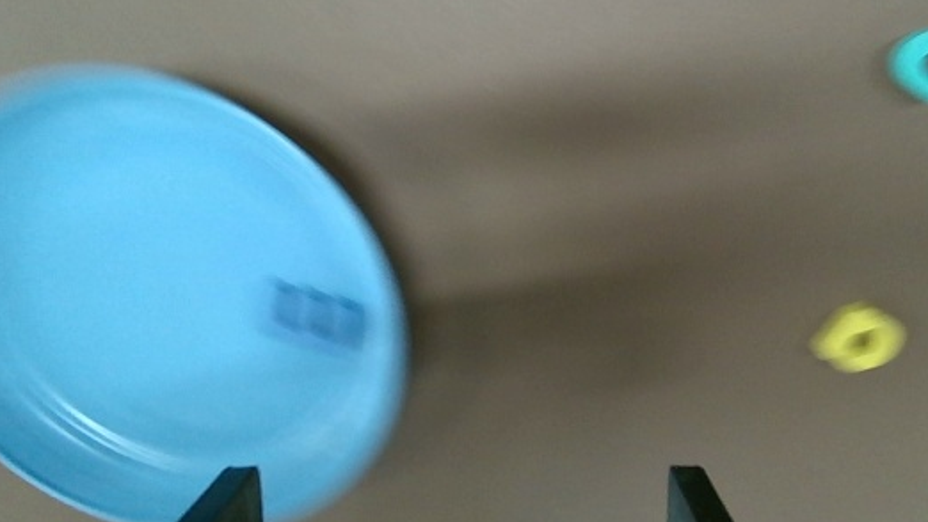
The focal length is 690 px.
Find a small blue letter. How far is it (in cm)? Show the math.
Location: (319, 313)
Edge pixels: (272, 301), (364, 328)
Apparent size = sqrt((364 - 272)**2 + (328 - 301)**2) = 96 px
Real size ~ 4.1 cm
Depth = focal length * real size / apparent size = 690 * 4.1 / 96 = 29.5 cm
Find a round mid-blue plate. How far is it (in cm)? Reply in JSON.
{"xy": [43, 373], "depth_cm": 29.5}
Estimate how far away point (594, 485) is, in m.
0.31
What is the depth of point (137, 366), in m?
0.29
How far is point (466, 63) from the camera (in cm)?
25.9
